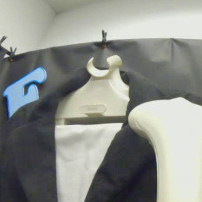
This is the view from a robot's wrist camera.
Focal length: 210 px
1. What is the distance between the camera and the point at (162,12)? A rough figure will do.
It's about 130cm away.
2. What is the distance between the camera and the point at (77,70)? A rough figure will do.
It's about 41cm away.
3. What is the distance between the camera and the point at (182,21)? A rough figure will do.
It's about 114cm away.
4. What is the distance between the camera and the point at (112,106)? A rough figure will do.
It's about 33cm away.
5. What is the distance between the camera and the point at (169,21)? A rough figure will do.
It's about 121cm away.
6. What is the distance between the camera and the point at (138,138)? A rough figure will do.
It's about 26cm away.
